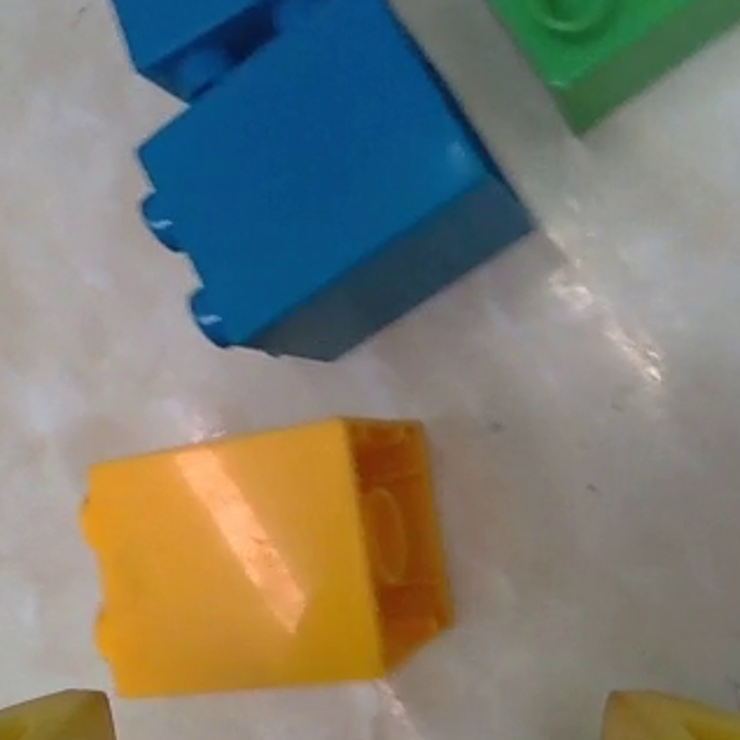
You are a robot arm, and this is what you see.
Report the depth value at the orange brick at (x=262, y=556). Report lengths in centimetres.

11.3 cm

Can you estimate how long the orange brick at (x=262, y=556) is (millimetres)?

48 mm

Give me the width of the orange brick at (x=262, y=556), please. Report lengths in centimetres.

3.1 cm

